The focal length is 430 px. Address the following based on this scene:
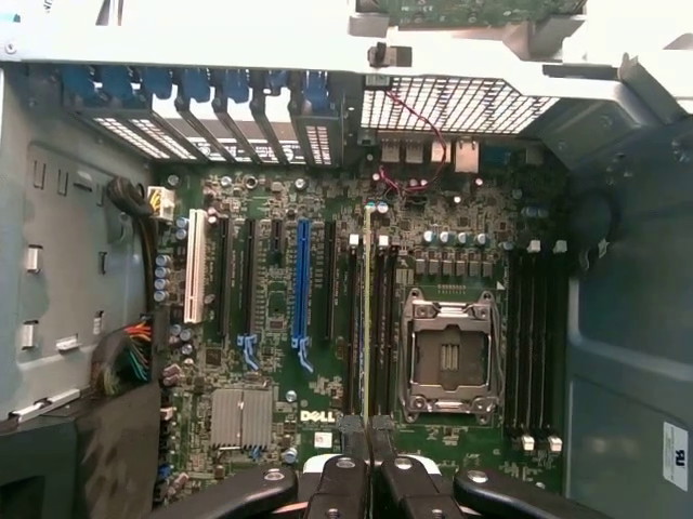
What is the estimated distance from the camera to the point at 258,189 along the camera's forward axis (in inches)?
13.32

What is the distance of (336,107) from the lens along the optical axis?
22.9 centimetres

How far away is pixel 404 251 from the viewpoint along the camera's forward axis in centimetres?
33.6

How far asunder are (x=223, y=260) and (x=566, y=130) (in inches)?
9.95

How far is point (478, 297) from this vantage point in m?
0.34

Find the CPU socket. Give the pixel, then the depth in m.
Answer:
(449,358), 0.331 m

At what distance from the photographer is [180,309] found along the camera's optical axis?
33.1 cm

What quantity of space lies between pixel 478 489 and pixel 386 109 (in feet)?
0.77

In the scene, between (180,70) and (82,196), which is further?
(82,196)

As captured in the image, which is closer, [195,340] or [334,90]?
[334,90]

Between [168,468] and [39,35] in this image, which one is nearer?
[39,35]

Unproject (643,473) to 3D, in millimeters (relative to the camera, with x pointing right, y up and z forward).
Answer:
(173, -121, 245)

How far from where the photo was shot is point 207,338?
1.095ft

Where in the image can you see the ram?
(368,325)

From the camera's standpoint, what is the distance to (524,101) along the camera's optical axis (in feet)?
0.81

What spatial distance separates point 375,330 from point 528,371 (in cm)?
12.4

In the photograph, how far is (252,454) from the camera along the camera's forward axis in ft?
1.08

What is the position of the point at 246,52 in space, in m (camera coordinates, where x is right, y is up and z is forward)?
(-0.044, 0.094, 0.187)

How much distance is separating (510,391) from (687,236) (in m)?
0.17
